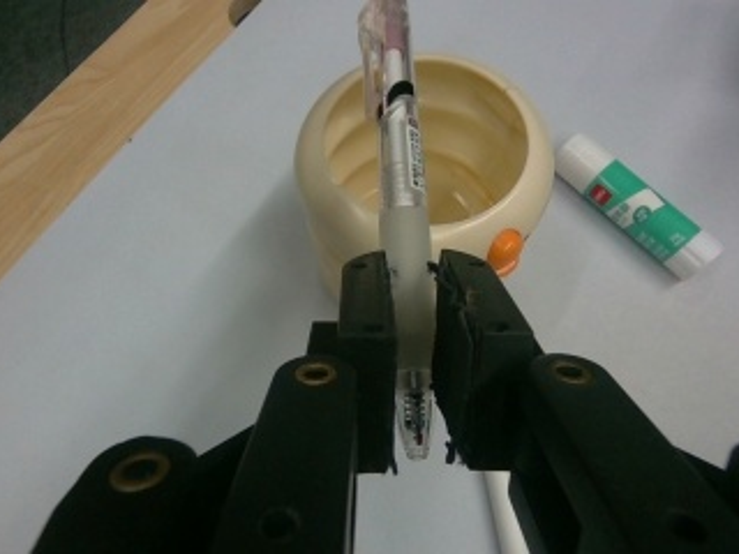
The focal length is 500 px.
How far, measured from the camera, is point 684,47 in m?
0.33

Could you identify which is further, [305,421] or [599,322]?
[599,322]

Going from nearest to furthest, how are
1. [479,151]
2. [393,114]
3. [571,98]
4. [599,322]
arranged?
1. [393,114]
2. [479,151]
3. [599,322]
4. [571,98]

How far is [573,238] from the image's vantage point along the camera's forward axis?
0.28 meters

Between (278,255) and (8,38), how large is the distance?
138.6cm

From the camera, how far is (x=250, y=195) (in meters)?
0.30

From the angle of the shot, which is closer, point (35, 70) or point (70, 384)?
point (70, 384)

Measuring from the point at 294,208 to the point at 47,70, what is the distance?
1.23 meters

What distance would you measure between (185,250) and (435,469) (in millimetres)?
179

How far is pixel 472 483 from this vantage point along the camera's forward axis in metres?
0.24

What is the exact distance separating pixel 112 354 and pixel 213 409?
0.212 ft

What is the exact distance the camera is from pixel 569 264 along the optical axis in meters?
0.28

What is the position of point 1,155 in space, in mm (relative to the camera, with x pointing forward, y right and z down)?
(340, -253, -83)

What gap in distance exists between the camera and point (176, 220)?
0.29 metres

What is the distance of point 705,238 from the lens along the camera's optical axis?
0.26m

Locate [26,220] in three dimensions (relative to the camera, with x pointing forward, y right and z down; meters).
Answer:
(0.320, -0.222, -0.037)

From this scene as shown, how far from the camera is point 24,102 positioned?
1142 mm

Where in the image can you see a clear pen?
[400, 162]

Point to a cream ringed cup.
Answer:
(430, 174)

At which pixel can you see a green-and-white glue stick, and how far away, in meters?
[638,208], 0.264 meters
